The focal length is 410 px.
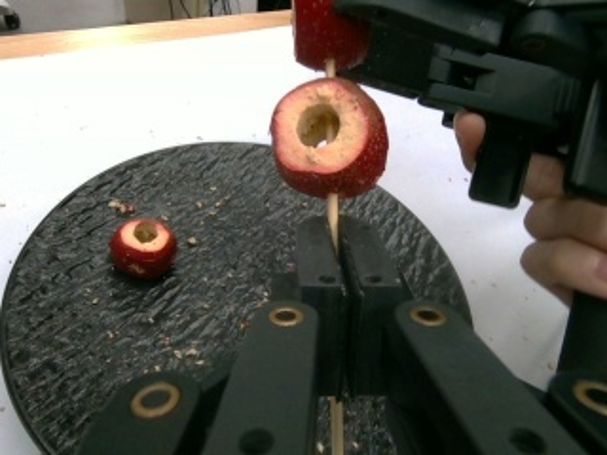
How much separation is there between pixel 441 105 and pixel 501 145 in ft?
0.08

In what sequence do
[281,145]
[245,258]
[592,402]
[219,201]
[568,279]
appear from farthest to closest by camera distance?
[219,201] → [245,258] → [568,279] → [281,145] → [592,402]

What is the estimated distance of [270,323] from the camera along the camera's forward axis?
67mm

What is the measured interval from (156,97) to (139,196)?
14.1cm

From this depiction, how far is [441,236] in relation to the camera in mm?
275

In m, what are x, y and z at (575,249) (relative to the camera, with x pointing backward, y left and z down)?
(-0.126, -0.082, 0.007)

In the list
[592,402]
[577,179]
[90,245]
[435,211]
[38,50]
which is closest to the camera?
[592,402]

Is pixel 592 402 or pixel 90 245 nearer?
pixel 592 402

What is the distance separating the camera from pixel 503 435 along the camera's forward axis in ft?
0.15

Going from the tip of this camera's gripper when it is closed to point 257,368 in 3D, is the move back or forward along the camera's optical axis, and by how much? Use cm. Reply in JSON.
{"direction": "back", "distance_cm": 5.6}

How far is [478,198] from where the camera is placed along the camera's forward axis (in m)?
0.15

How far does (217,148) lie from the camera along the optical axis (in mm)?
257

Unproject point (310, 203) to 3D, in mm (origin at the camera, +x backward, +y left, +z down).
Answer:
(-252, -4, -15)

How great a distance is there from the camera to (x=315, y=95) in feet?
0.28

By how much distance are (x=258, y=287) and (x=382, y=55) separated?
0.393 ft

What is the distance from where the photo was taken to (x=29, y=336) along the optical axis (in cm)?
15.1

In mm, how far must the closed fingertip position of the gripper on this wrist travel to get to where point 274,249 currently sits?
114

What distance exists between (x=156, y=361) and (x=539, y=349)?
7.70 inches

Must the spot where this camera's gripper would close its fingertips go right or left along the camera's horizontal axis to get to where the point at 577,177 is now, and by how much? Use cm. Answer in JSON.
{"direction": "right", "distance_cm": 6.3}

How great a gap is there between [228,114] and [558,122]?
0.25 m

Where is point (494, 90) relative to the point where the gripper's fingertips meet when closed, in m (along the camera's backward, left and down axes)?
(-0.027, -0.058, -0.053)

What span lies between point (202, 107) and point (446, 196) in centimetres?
20.4

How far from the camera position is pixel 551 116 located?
137 millimetres

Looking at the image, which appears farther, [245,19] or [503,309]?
[245,19]

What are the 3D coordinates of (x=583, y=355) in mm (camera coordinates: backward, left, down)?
(-127, -85, 39)

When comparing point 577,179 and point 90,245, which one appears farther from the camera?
point 90,245

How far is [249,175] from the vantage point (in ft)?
0.83
